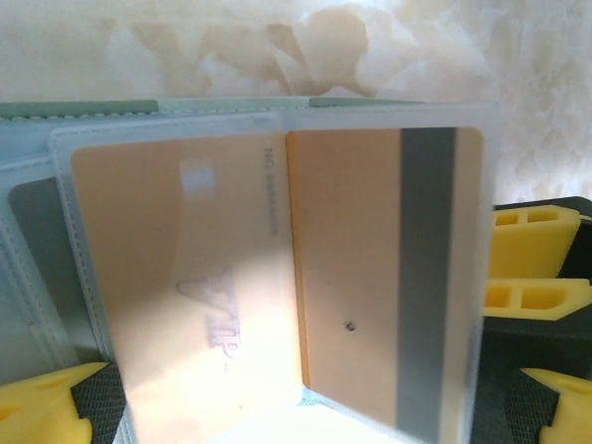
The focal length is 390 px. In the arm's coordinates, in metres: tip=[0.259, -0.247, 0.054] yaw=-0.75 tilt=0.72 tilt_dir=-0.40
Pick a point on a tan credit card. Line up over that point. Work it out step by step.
Tan credit card: pixel (186, 216)
Spot straight below the gripper: (255, 343)
Error right in the image ≈ -0.018 m
Error up in the image ≈ 0.039 m
Image right, in the arm's axes = (cos(yaw), sin(yaw)) = (cos(-0.75), sin(-0.75)) = (0.732, -0.682)
Image up, in the arm's axes = (-sin(yaw), cos(yaw)) = (0.682, 0.732)
Move = error right · image right + error up · image up = -0.018 · (0.732, -0.682) + 0.039 · (0.682, 0.732) = (0.013, 0.041) m
Goal = tip + move = (0.259, -0.247) + (0.013, 0.041) = (0.272, -0.206) m
Length of the move = √(0.013² + 0.041²) = 0.043 m
Already lined up (within 0.02 m)? 0.043 ≥ 0.02, so no
